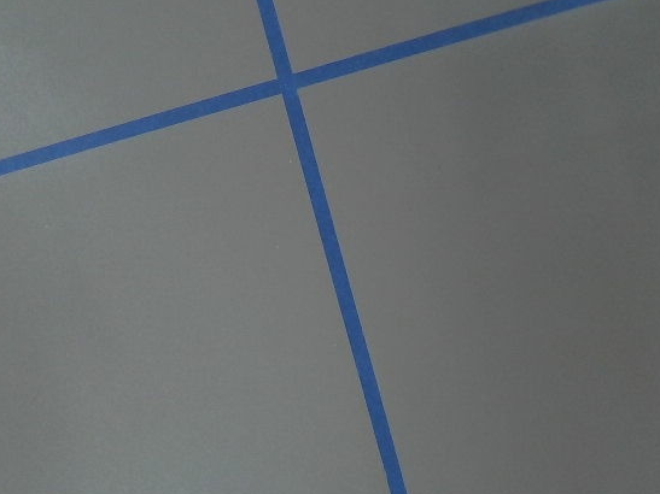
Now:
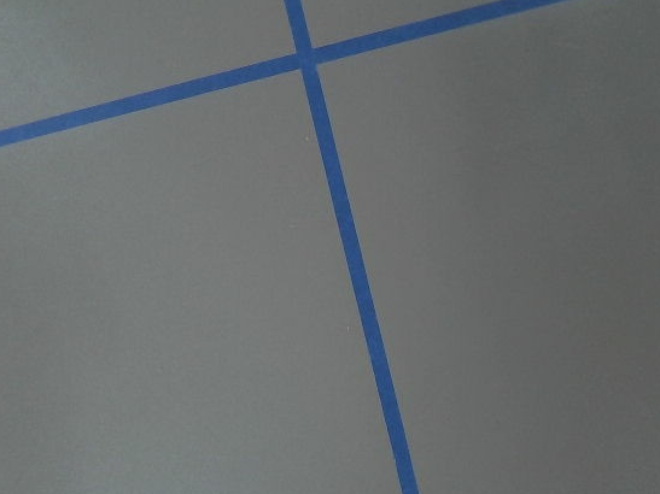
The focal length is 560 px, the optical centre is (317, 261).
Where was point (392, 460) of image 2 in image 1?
[379, 472]
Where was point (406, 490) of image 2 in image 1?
out of view
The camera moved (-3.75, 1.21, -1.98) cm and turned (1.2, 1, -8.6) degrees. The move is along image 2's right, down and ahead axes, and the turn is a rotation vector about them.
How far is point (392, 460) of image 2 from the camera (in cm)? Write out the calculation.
In image 1: (379, 472)
Lens distortion: small
Without the rotation = (379, 472) rotated by (-1.2, -1, 8.6) degrees = (336, 491)
Disparity in x = 336 - 392 = -56 px
Pixels from centre = 336 - 317 = 19 px
Depth = (focal length · move right - pixels from centre · move ahead) / disparity = (560 · (-3.75) - 19 · (-1.98)) / (-56) = (-2100 - (-37.62)) / (-56) = -2062.38 / (-56) = 36.8 cm
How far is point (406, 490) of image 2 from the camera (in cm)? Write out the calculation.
In image 1: out of view, so can't triangulate
Estimated depth ≈ 37.1 cm
